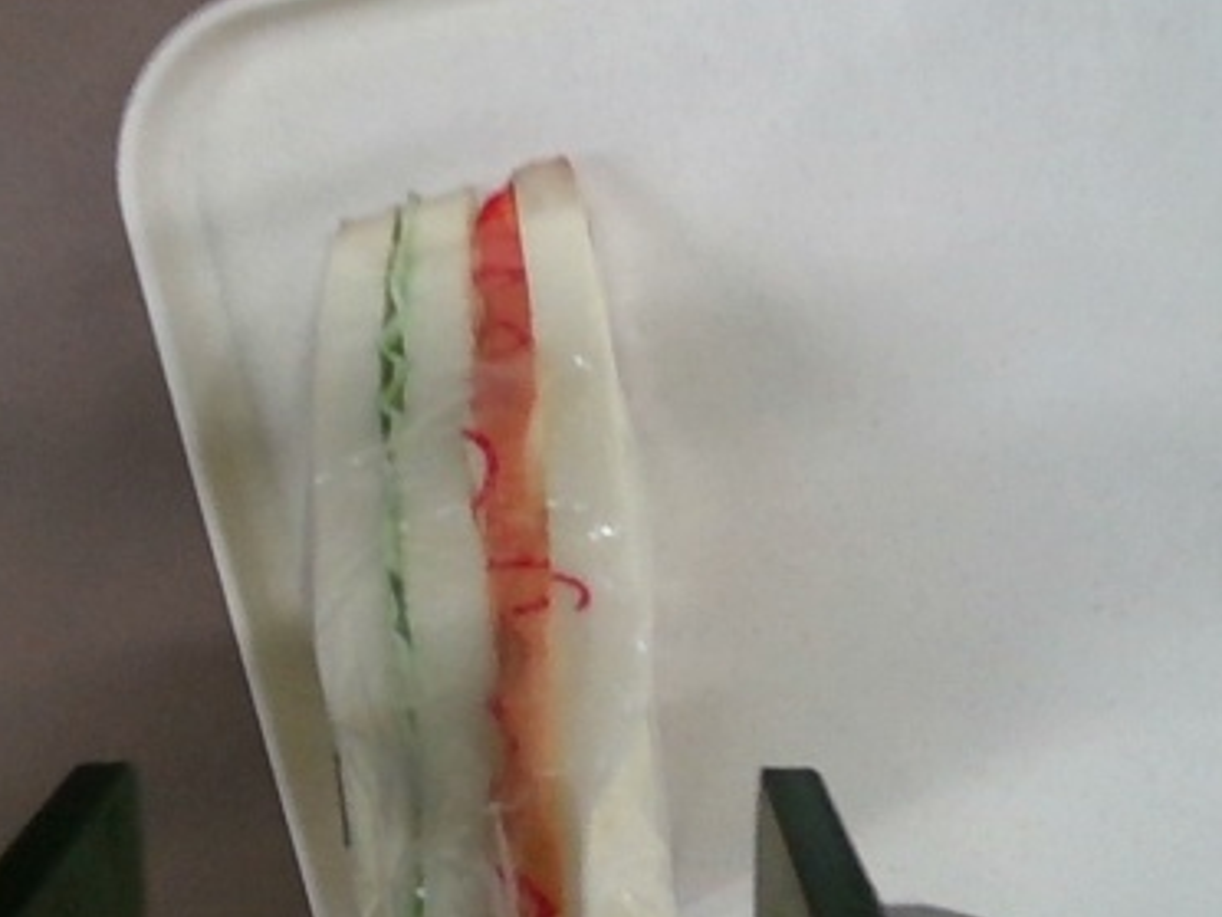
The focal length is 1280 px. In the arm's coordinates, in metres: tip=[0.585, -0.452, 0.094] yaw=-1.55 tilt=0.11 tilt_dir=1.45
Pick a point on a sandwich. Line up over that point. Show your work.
Sandwich: at (494, 642)
Going straight down, the gripper lands at: (479, 742)
Gap right in the image ≈ 0.001 m
Gap up in the image ≈ 0.013 m
Image right, in the arm's axes = (cos(yaw), sin(yaw)) = (cos(-1.55), sin(-1.55)) = (0.021, -1.000)
Image up, in the arm's axes = (-sin(yaw), cos(yaw)) = (1.000, 0.021)
Move = gap right · image right + gap up · image up = 0.001 · (0.021, -1.000) + 0.013 · (1.000, 0.021) = (0.013, -0.001) m
Goal = tip + move = (0.585, -0.452) + (0.013, -0.001) = (0.598, -0.453) m
Length of the move = √(0.013² + (-0.001)²) = 0.013 m
Lined up already (within 0.02 m)? 0.013 < 0.02, so yes
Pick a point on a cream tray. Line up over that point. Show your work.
Cream tray: at (1069, 248)
Going straight down, the gripper lands at: (479, 742)
Gap right in the image ≈ 0.097 m
Gap up in the image ≈ 0.066 m
Image right, in the arm's axes = (cos(yaw), sin(yaw)) = (cos(-1.55), sin(-1.55)) = (0.021, -1.000)
Image up, in the arm's axes = (-sin(yaw), cos(yaw)) = (1.000, 0.021)
Move = gap right · image right + gap up · image up = 0.097 · (0.021, -1.000) + 0.066 · (1.000, 0.021) = (0.068, -0.096) m
Goal = tip + move = (0.585, -0.452) + (0.068, -0.096) = (0.653, -0.548) m
Length of the move = √(0.068² + (-0.096)²) = 0.118 m
Lined up already (within 0.02 m)? 0.118 ≥ 0.02, so no
